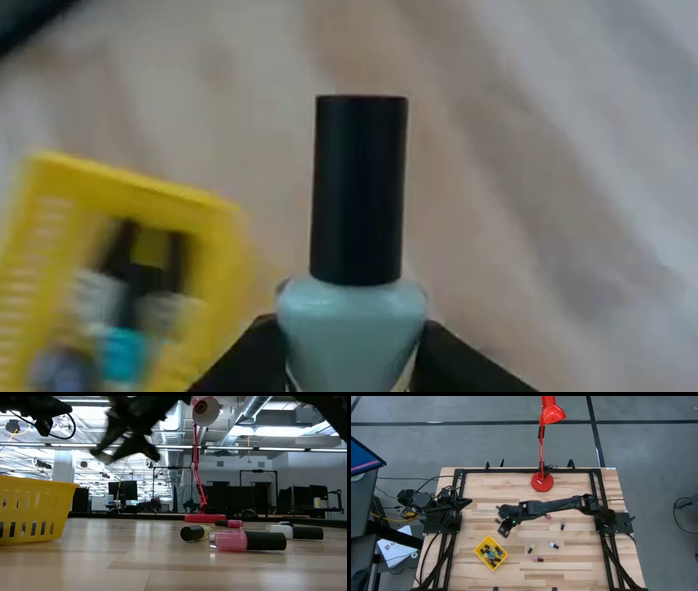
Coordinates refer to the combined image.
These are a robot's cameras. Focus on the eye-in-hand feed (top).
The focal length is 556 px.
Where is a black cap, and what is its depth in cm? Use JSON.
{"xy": [359, 185], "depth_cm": 8.9}
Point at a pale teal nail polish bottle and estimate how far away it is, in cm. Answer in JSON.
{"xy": [346, 348], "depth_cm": 9.3}
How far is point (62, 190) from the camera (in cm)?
24.8
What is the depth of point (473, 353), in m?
0.086
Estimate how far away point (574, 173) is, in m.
0.213
